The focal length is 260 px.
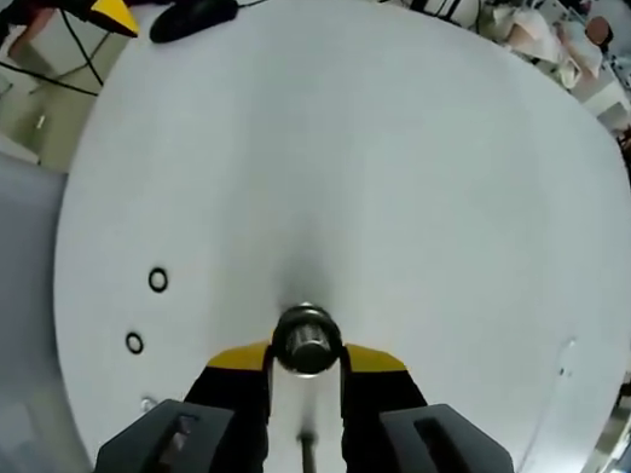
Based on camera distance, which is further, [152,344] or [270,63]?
[270,63]

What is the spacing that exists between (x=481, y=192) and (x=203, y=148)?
24.0cm

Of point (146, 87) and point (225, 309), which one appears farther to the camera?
point (146, 87)

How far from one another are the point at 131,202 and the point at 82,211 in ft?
0.212

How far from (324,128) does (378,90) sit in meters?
0.071

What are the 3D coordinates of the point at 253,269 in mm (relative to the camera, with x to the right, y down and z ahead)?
(-42, 22, 170)

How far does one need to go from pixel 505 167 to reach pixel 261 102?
243 millimetres

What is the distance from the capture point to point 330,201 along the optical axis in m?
0.181

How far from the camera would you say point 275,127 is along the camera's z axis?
0.613 ft

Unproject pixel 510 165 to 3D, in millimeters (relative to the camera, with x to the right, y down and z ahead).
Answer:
(206, -73, 204)

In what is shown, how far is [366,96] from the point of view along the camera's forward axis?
199 mm

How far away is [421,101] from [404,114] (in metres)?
0.030

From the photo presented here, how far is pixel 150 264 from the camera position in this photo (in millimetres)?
164

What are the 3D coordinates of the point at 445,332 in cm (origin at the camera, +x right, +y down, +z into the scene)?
(10.3, 7.4, 17.3)

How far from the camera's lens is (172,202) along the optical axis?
17.2 centimetres

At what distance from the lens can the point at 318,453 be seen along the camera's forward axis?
0.150 m

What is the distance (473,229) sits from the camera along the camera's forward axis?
0.616ft

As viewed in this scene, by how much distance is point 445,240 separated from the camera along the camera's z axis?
184mm

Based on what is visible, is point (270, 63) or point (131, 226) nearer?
point (131, 226)

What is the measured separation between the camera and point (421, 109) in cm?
20.2

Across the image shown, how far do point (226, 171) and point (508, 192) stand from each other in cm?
25.7
